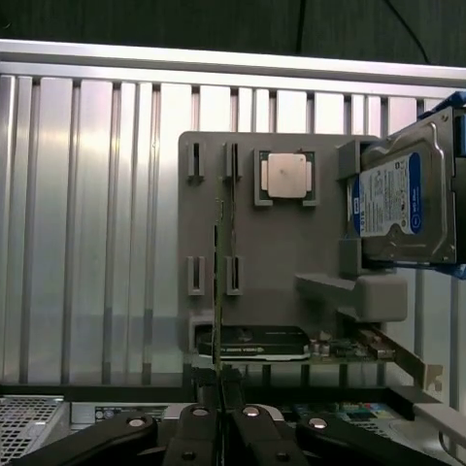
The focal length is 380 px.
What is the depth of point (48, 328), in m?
0.369
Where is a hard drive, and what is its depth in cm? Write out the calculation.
Position in the image: (417, 191)
Edges: (418, 263), (420, 120)
Apparent size = √((420 − 418)² + (263 − 120)²) = 143 px
Actual size ≈ 10.2 cm
Depth = focal length × actual size ÷ apparent size = 380 × 10.2 ÷ 143 = 27.1 cm
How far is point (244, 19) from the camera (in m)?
1.277
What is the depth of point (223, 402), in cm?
12.0
